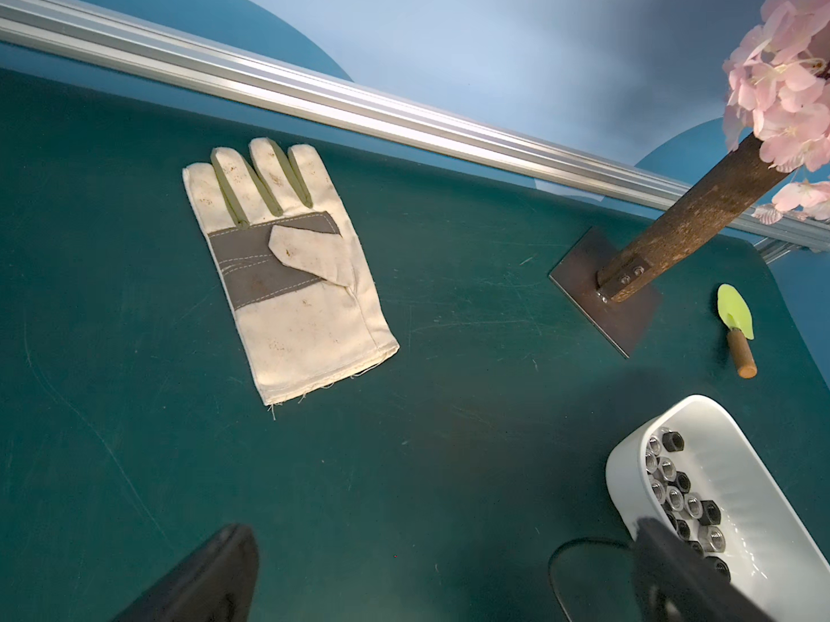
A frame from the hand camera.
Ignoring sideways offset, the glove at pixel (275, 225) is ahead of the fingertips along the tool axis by 30.0 centimeters.
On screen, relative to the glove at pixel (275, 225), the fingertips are lower.
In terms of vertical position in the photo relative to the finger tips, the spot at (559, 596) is further down.
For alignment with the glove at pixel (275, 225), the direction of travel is left.
